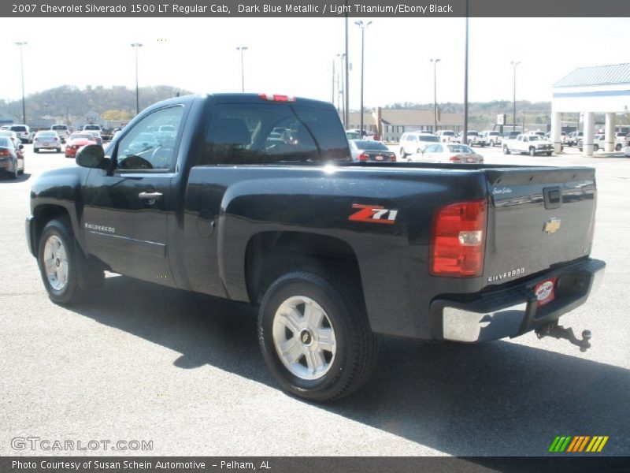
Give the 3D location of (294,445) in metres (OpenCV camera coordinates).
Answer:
(-0.12, 1.16, 3.61)

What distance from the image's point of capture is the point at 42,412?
4012mm

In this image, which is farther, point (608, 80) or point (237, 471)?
point (608, 80)

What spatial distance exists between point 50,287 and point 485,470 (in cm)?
482

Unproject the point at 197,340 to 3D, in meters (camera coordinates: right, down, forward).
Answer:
(-0.98, 0.87, 5.45)

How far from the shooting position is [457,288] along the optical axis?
3.48 m

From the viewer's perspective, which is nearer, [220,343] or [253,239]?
[253,239]

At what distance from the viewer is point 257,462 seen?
135 inches

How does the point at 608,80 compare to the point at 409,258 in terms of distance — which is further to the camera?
the point at 608,80

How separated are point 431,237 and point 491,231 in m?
0.33

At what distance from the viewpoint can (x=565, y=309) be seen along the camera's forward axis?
416cm

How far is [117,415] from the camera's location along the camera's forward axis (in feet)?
13.1

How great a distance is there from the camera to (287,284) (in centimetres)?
419

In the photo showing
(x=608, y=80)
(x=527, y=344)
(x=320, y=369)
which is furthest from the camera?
(x=608, y=80)

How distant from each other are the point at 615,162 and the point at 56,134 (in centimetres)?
3987

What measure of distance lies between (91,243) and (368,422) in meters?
3.22

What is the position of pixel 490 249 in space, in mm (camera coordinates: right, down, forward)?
(952, 71, 3545)

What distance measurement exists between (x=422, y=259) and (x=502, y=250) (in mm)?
479

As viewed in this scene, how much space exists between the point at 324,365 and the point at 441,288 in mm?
1029

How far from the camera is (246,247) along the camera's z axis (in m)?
4.46

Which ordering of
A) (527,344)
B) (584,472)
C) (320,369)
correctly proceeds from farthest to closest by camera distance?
1. (527,344)
2. (320,369)
3. (584,472)

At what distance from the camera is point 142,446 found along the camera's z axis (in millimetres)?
3607

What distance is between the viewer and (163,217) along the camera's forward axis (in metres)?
5.02
